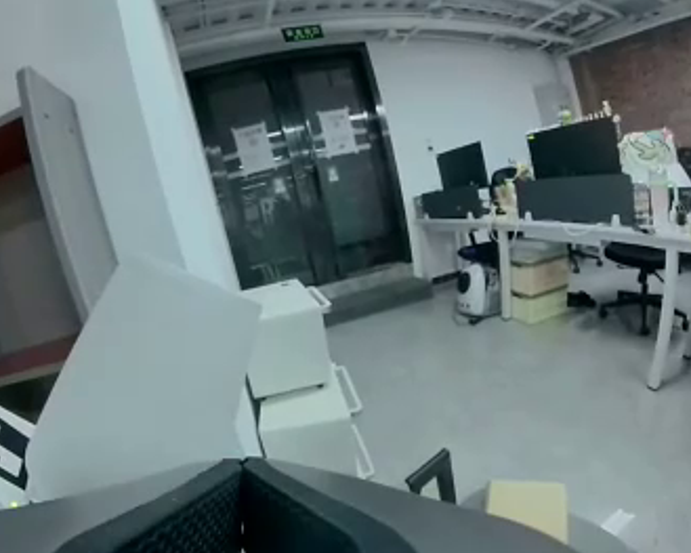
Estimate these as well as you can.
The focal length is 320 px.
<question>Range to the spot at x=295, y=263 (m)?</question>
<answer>Maybe 3.156 m.</answer>
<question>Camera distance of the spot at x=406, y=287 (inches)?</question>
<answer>130.9 in, roughly.</answer>
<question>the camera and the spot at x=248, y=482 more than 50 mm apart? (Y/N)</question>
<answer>Y</answer>
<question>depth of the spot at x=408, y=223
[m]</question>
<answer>Somewhere near 3.444 m.</answer>
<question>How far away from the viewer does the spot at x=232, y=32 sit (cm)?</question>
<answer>The camera is 227.5 cm from the spot at x=232, y=32.</answer>
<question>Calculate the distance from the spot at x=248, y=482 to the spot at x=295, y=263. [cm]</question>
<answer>That's roughly 310.8 cm.</answer>
